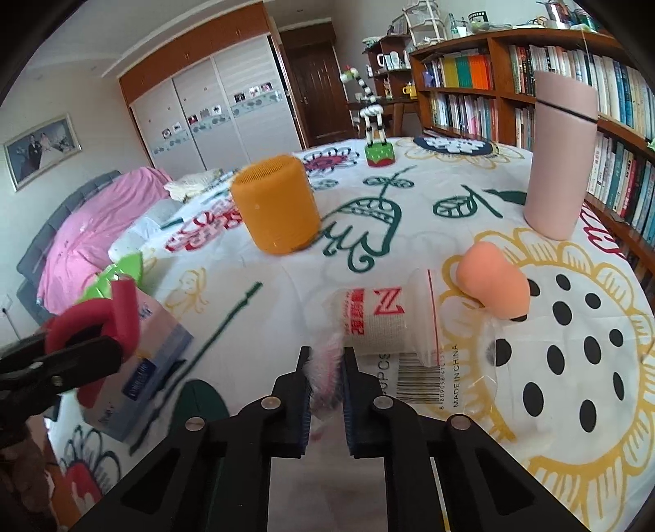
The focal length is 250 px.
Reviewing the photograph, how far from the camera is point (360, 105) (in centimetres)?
168.2

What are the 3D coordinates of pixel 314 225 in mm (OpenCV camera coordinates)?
(-14, -60, 233)

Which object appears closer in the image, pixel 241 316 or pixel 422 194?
pixel 241 316

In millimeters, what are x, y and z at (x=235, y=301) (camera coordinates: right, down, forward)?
(-82, 11, 211)

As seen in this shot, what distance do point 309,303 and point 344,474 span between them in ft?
0.398

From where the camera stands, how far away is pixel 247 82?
7.737 feet

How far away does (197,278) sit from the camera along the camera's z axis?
0.830 ft

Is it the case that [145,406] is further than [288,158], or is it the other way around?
[288,158]

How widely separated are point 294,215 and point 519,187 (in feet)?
0.938

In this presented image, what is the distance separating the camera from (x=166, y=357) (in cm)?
16.7

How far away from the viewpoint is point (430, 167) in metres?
0.313

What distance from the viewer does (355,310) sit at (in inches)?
5.09

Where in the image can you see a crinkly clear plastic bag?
(459,360)

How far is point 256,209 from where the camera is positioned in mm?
198

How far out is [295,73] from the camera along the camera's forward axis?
3.575 metres

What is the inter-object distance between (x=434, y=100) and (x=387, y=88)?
967 millimetres

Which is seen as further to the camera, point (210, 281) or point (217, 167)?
point (217, 167)

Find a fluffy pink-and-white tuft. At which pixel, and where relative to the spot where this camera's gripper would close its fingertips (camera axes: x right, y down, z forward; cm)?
(326, 368), offset (-0.2, -0.2, -2.5)

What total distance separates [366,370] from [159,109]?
4.163 m

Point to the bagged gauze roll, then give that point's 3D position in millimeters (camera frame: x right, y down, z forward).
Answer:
(379, 323), at (25, 18, 123)
